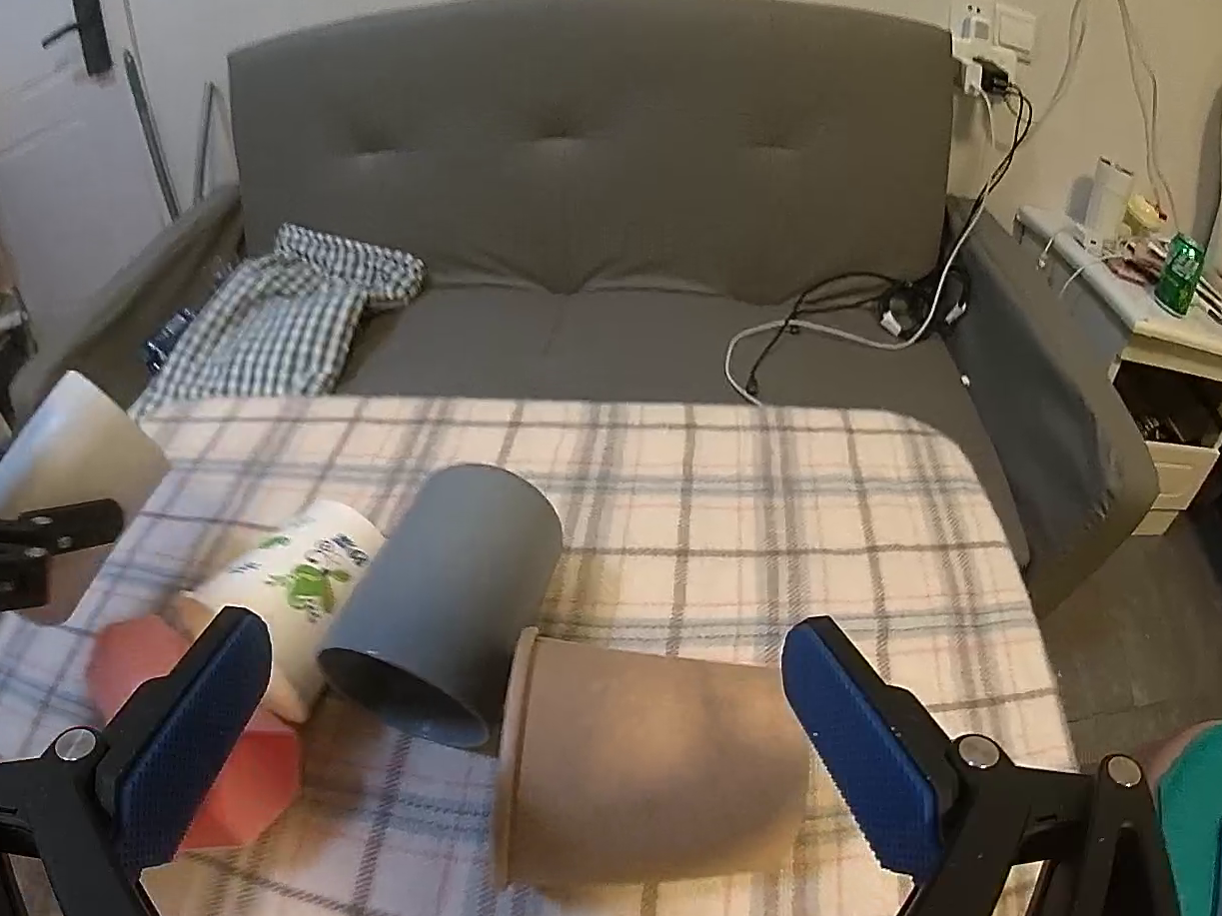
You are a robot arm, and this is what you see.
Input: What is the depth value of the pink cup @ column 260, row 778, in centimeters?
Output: Maybe 18.5 centimeters.
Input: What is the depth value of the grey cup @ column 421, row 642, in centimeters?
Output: Maybe 19.1 centimeters.
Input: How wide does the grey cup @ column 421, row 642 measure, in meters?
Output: That'd be about 0.062 meters.
